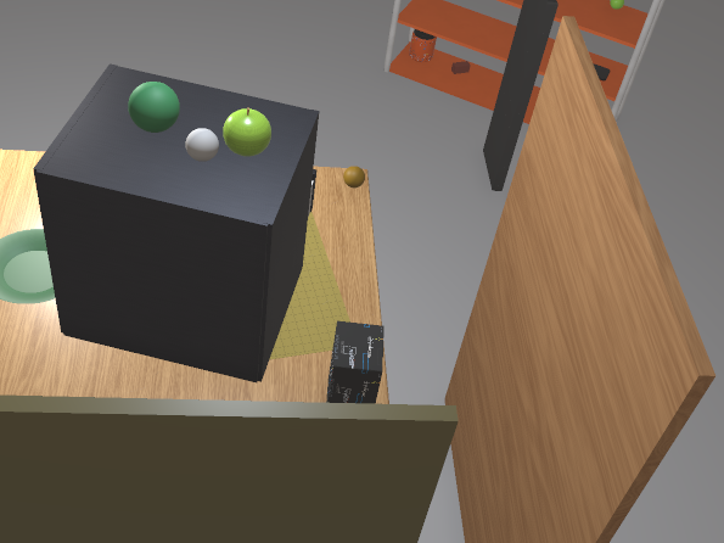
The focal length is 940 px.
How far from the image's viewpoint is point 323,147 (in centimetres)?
294.2

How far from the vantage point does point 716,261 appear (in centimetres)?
279.8

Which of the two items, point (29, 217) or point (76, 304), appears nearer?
point (76, 304)

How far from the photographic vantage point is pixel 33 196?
1.599 metres

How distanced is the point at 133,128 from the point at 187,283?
0.719ft

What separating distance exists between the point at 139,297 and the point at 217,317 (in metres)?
0.113

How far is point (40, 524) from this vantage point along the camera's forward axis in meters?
1.107

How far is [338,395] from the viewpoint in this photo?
1306 mm

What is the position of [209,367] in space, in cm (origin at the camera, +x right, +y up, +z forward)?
(-22.4, -14.1, 138.5)

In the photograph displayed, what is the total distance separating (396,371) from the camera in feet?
7.776

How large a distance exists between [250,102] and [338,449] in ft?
1.770

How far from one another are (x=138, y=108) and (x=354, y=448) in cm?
52.3

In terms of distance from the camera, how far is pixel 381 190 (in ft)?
9.307

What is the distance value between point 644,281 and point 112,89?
764mm

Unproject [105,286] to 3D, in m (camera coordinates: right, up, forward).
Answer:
(-0.357, -0.021, 1.305)

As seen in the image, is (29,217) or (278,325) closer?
(278,325)

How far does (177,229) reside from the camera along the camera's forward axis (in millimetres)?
1194

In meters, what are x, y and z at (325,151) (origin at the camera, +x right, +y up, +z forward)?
(-0.114, 0.375, 2.932)

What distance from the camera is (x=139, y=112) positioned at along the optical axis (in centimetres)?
120.7

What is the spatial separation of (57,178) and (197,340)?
0.312 m
